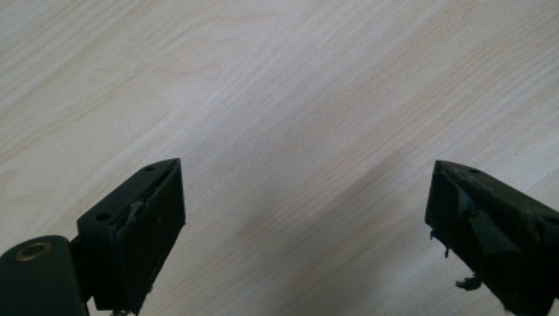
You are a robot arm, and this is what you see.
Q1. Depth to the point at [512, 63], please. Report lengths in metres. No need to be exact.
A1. 0.12 m.

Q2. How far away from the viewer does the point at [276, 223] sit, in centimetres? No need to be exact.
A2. 13 cm.

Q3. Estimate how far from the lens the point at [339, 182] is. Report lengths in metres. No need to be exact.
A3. 0.13 m.

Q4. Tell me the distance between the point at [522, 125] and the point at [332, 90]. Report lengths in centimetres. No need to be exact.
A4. 8 cm.

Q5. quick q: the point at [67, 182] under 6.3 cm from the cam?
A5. No.

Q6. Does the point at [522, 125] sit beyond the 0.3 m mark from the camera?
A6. No.

